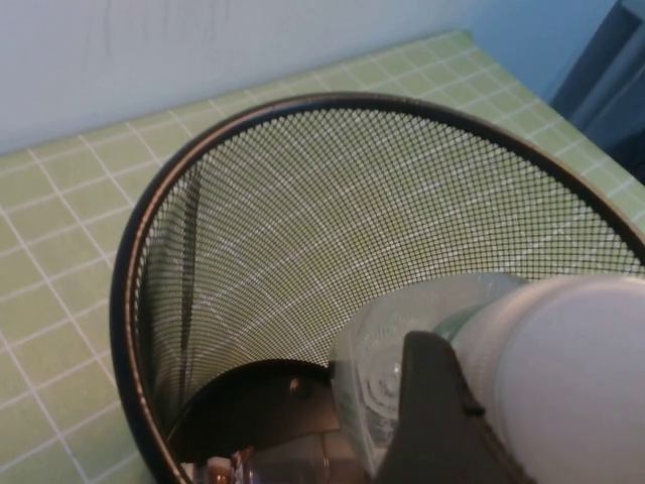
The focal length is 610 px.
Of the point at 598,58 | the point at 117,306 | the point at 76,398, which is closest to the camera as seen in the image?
the point at 117,306

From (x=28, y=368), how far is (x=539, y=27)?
0.918 meters

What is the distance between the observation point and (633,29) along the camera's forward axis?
3.853ft

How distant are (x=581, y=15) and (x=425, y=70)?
45.1cm

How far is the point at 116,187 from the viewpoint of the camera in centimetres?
55.8

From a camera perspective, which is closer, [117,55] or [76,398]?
[76,398]

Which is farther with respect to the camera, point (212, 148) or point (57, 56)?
point (57, 56)

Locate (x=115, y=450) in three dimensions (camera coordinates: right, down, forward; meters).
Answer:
(-0.139, 0.137, 0.419)

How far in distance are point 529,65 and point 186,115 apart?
69.9 cm

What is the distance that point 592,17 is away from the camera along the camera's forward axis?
3.563 ft

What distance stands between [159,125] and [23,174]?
0.137m

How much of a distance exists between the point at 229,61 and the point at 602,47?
0.856 meters

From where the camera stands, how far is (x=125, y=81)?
1.909 feet

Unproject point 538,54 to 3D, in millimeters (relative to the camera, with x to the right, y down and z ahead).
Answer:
(384, -341, 1071)

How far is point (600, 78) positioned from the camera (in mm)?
1276

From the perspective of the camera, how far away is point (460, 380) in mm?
94

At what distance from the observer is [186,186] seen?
0.263 meters

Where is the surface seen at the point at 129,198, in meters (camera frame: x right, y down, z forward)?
(-0.171, -0.047, 0.555)

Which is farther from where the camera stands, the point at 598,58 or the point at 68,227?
the point at 598,58

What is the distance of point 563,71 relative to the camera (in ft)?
3.831

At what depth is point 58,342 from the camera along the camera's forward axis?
459mm

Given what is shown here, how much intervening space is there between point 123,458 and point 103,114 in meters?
0.335

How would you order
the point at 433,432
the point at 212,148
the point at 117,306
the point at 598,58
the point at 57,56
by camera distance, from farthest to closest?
the point at 598,58 > the point at 57,56 > the point at 212,148 > the point at 117,306 > the point at 433,432
